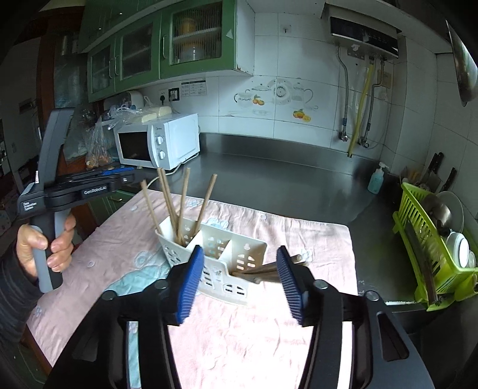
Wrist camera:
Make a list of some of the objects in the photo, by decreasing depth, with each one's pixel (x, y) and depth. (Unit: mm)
clear plastic bag: [98, 155]; 945 mm
white microwave oven: [166, 142]; 771 mm
soap dispenser bottle: [376, 179]; 717 mm
wooden chopstick: [171, 212]; 336 mm
white plastic basket: [226, 252]; 304 mm
pink cloth: [259, 344]; 261 mm

